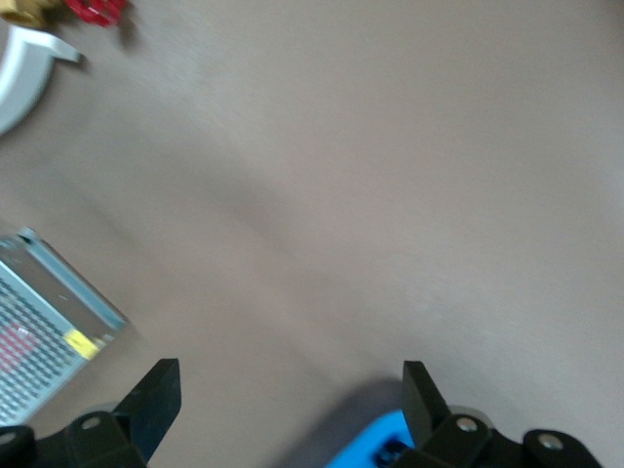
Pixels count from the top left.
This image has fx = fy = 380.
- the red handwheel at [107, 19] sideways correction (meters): left: 0.12
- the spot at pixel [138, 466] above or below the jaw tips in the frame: below
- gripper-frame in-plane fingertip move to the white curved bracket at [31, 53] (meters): left: 0.17, then up: 0.17
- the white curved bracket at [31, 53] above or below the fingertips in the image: above
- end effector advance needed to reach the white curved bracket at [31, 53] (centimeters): 9
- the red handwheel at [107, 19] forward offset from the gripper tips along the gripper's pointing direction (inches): 3
